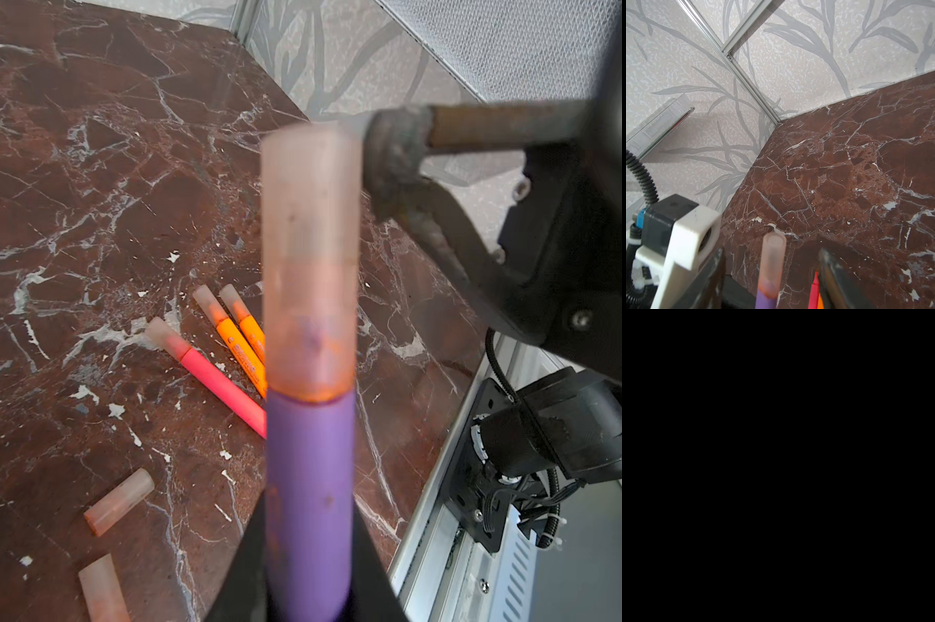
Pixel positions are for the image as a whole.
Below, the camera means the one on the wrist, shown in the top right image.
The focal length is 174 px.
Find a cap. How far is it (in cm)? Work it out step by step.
Location: (771, 262)
Edge pixels: (760, 263), (782, 266)
Span in the image = √((782 - 760)² + (266 - 263)²) = 22 px
True span ≈ 1.5 cm
Distance = focal length × true span / span in the image = 174 × 1.5 / 22 = 11.9 cm
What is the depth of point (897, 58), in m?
0.492
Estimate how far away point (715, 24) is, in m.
0.701
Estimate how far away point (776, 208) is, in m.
0.497
